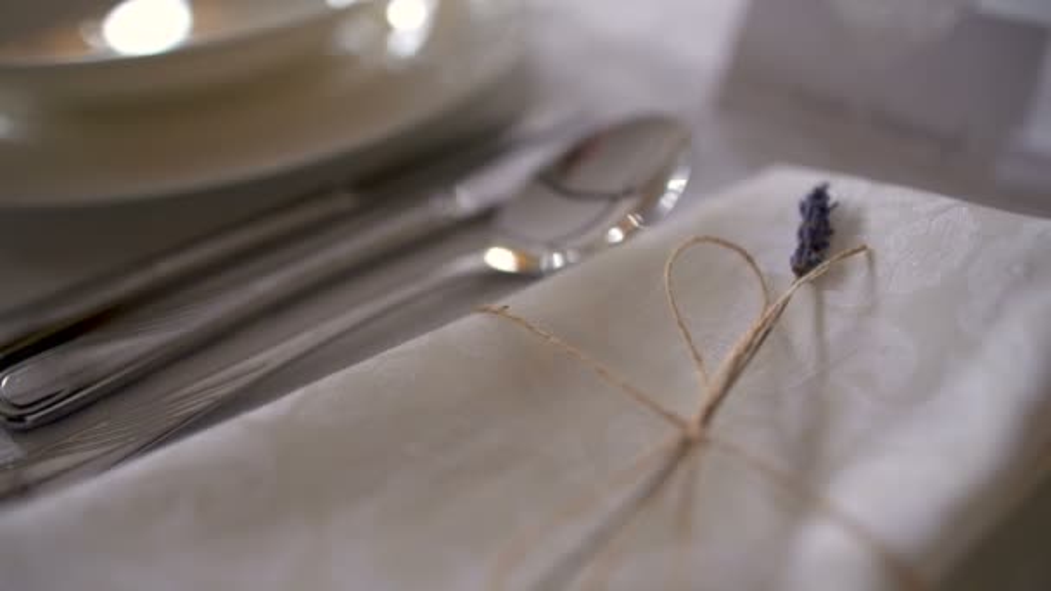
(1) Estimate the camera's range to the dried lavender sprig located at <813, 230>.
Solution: ~32.1cm
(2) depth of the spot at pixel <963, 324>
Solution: ~28.5cm
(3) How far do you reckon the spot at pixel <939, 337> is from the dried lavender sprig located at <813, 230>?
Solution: ~5.3cm
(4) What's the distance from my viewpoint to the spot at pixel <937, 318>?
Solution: ~28.8cm
